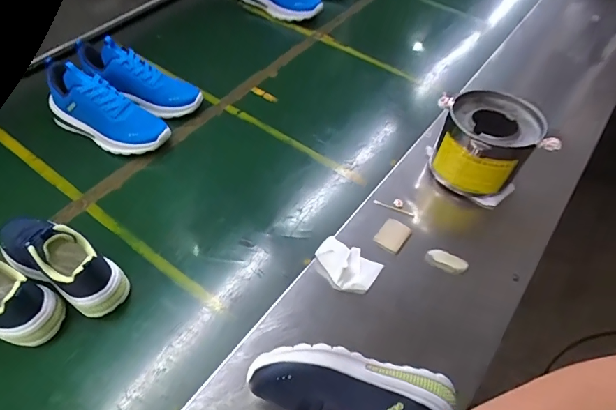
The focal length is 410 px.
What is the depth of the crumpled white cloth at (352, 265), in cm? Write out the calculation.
Opposite edges: (318, 247), (371, 285)
True size ≈ 9.7 cm
Apparent size = √((371 − 318)² + (285 − 247)²) = 65 px
Depth = focal length × true size / apparent size = 410 × 9.7 / 65 = 61.2 cm
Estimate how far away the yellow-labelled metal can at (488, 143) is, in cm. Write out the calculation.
Opposite edges: (503, 92), (469, 196)
True size ≈ 18.1 cm
Apparent size = √((503 − 469)² + (196 − 92)²) = 109 px
Depth = focal length × true size / apparent size = 410 × 18.1 / 109 = 68.1 cm
